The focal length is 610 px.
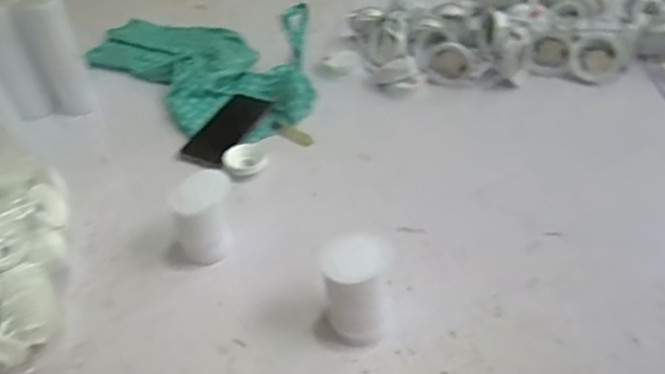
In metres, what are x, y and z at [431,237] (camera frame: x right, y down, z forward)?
(0.117, 0.060, 0.733)

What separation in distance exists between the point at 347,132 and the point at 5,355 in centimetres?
52.5

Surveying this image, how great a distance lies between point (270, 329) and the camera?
2.110 ft

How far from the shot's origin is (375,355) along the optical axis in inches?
24.12

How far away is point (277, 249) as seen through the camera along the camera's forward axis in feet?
2.417

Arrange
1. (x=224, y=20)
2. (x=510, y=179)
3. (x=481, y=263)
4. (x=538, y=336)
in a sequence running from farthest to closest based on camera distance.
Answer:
(x=224, y=20), (x=510, y=179), (x=481, y=263), (x=538, y=336)

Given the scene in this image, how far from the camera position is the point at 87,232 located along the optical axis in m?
0.782

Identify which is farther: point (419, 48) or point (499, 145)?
point (419, 48)

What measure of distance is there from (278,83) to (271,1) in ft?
1.271

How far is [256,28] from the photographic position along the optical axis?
121.4 cm

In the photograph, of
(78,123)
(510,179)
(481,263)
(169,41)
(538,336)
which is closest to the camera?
(538,336)

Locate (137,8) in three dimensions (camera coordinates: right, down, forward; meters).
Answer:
(-0.444, -0.407, 1.349)

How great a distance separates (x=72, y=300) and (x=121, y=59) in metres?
0.561

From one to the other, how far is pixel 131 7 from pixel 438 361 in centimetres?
110.5

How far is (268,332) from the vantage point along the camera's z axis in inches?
25.18

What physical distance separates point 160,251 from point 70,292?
0.112m

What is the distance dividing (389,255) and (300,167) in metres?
0.199

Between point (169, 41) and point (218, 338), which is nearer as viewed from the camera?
point (218, 338)

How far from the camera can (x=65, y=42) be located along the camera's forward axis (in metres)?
0.920

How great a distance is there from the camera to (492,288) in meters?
0.674

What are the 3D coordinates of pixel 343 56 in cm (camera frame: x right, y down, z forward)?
(1.9, -22.8, 105.4)

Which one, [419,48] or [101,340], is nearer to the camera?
[101,340]

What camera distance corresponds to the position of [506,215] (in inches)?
29.96
